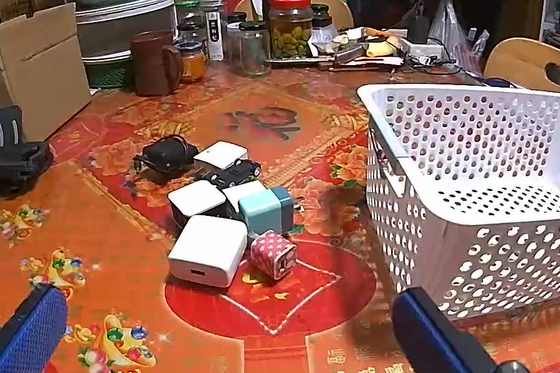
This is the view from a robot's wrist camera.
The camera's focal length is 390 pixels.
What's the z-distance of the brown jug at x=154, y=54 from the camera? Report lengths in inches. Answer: I'd say 26.6 in.
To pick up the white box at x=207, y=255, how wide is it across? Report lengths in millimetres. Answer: I'd put it at 57 mm.
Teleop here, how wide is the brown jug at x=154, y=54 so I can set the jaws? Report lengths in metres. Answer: About 0.089 m across.
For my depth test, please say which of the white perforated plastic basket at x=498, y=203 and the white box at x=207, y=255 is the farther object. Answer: The more distant is the white perforated plastic basket.
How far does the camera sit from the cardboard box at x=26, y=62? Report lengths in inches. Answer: Roughly 20.5 in.
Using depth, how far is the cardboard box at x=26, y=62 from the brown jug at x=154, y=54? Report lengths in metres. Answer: I get 0.240 m.
